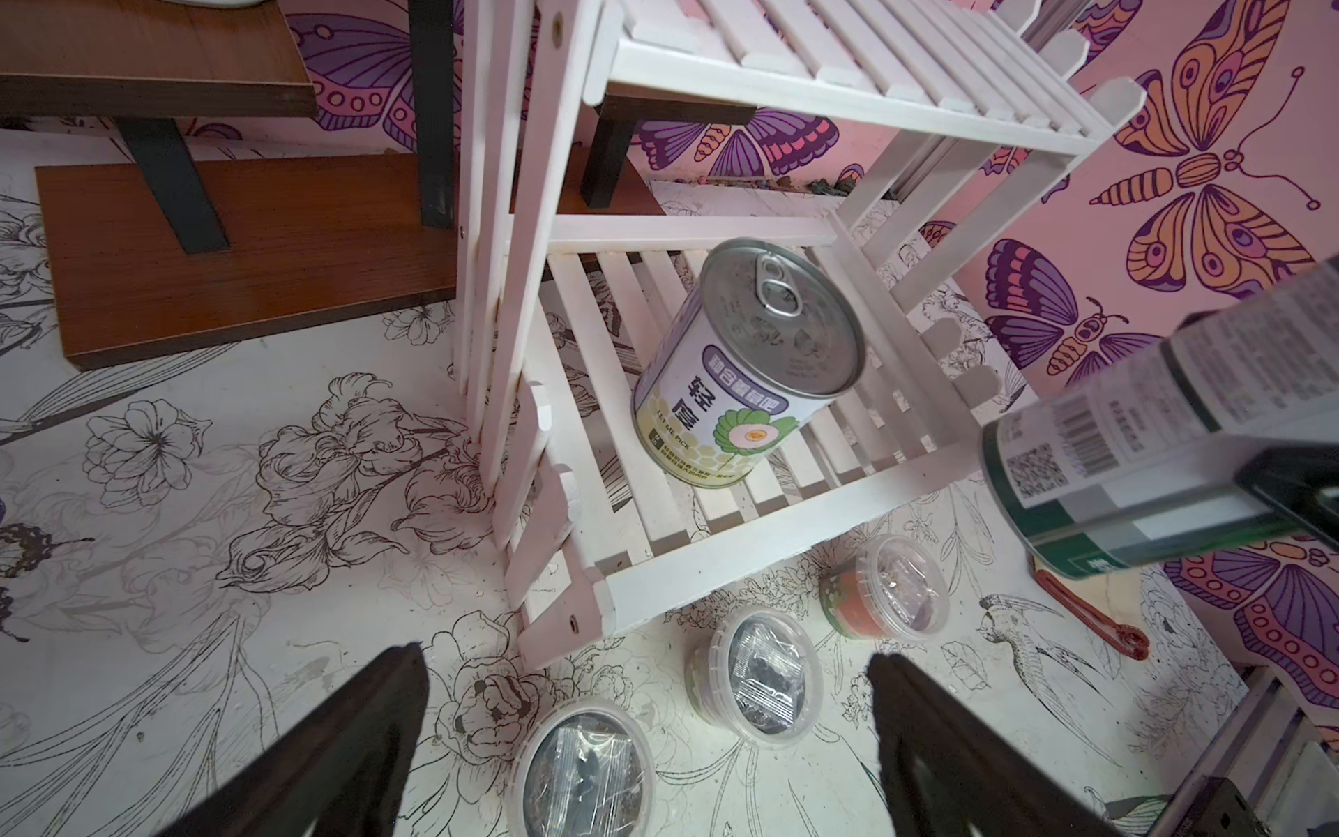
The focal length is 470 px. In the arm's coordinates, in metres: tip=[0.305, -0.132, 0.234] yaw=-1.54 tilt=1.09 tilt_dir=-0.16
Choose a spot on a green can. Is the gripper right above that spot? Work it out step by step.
Green can: at (1101, 464)
Spot straight below the gripper: (520, 719)
Offset right in the picture ≈ 0.178 m
Offset up in the picture ≈ 0.071 m
Picture right, in the arm's axes = (cos(yaw), sin(yaw)) = (cos(-1.54), sin(-1.54)) = (0.031, -1.000)
Picture up, in the arm's axes = (-sin(yaw), cos(yaw)) = (1.000, 0.031)
Move = offset right * picture right + offset up * picture up = 0.178 * (0.031, -1.000) + 0.071 * (1.000, 0.031) = (0.077, -0.176) m
Target = tip + move = (0.305, -0.132) + (0.077, -0.176) = (0.382, -0.308) m
Distance to move = sqrt(0.077^2 + (-0.176)^2) = 0.192 m
Lined up (within 0.02 m)? 0.192 >= 0.02, so no
